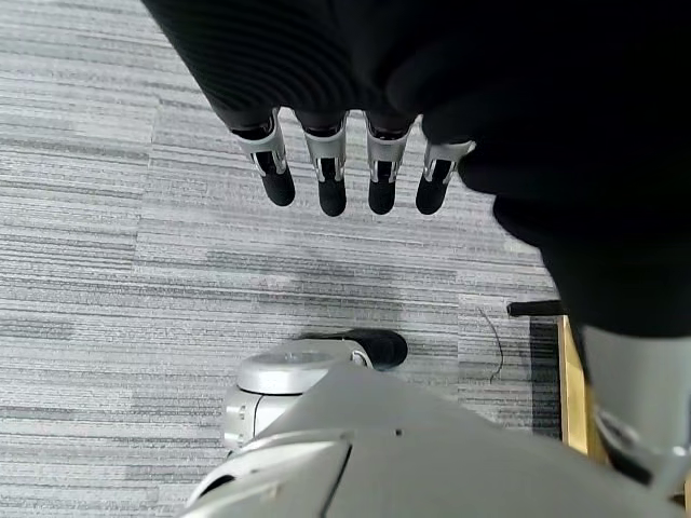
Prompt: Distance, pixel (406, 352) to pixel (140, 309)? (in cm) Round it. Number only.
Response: 44

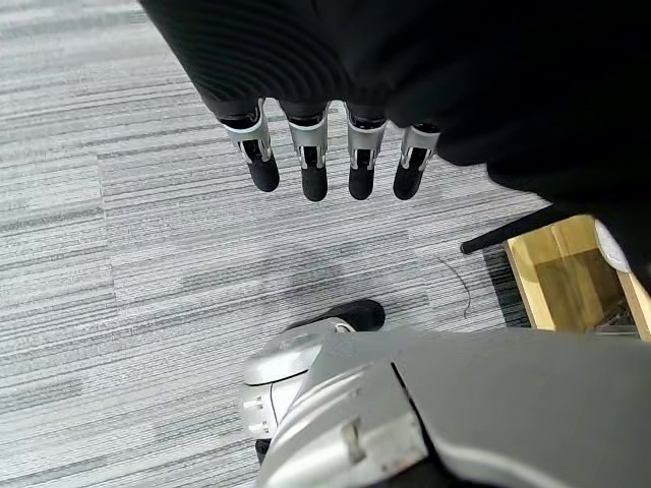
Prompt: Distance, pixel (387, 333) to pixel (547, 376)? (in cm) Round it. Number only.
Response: 16

